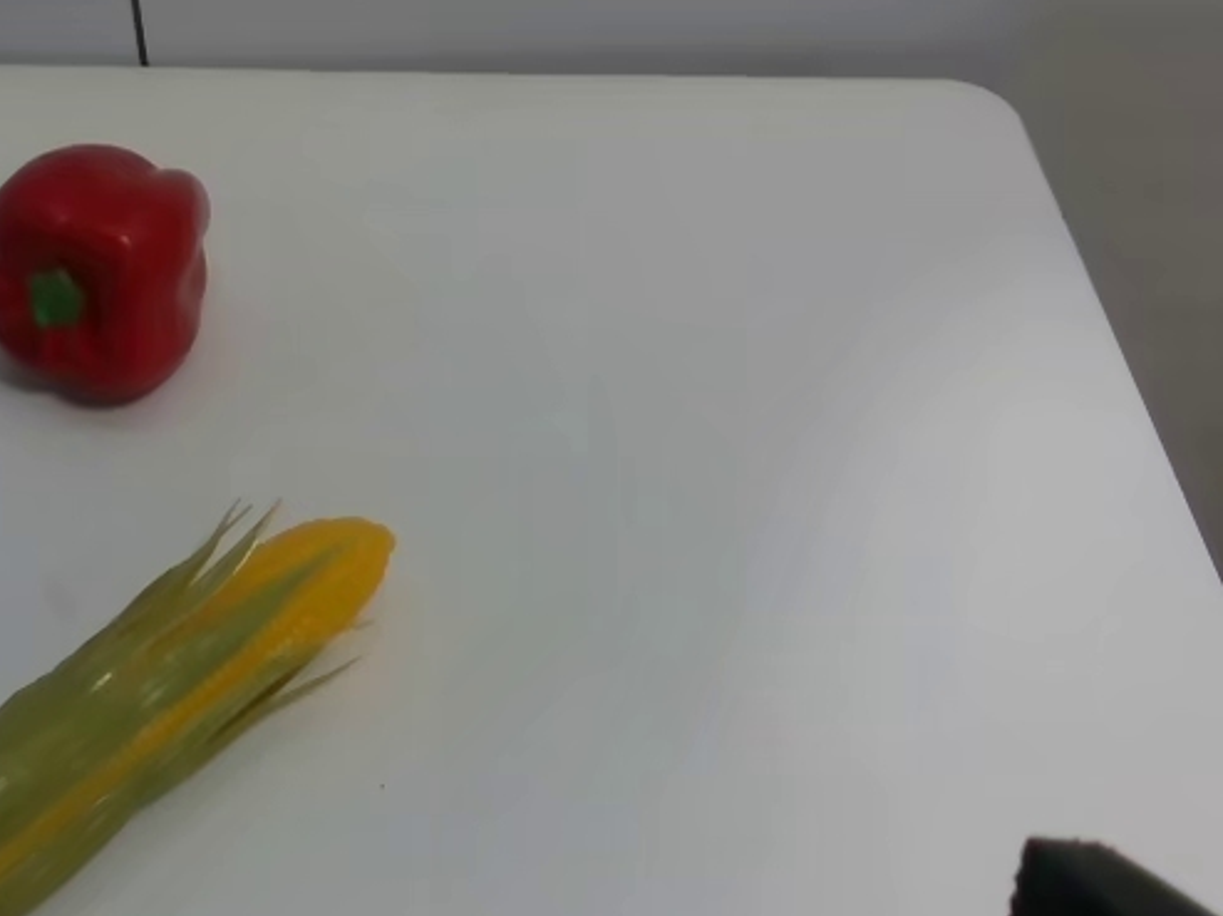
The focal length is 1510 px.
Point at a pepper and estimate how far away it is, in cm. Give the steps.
Location: (95, 271)
Edge pixels: (76, 397), (110, 148)
Apparent size = sqrt((110 - 76)**2 + (397 - 148)**2) = 251 px
True size ~ 8.6 cm
Depth = focal length * true size / apparent size = 1510 * 8.6 / 251 = 51.7 cm
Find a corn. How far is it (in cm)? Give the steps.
Location: (23, 798)
Edge pixels: (82, 649), (185, 776)
Apparent size = sqrt((185 - 82)**2 + (776 - 649)**2) = 164 px
True size ~ 4.6 cm
Depth = focal length * true size / apparent size = 1510 * 4.6 / 164 = 42.4 cm
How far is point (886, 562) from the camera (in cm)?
50.4
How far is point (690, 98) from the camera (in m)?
0.67
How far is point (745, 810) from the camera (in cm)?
44.2
